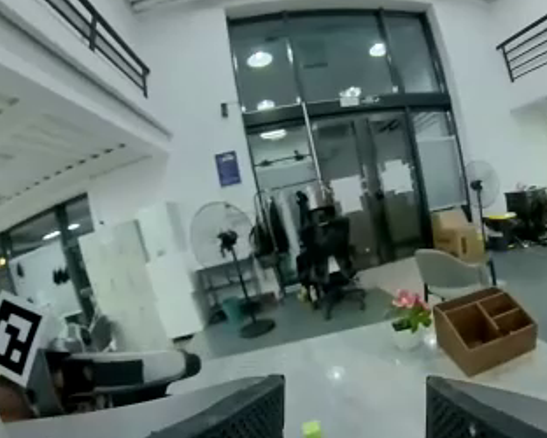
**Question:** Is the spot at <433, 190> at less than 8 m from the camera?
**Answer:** yes

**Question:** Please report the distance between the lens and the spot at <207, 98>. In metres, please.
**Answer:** 3.77 m

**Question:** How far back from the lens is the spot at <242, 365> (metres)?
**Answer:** 0.77 m

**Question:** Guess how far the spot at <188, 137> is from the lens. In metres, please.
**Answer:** 3.77 m

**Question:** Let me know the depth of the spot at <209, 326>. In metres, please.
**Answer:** 3.33 m

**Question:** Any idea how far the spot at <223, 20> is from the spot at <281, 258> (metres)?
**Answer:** 3.77 m

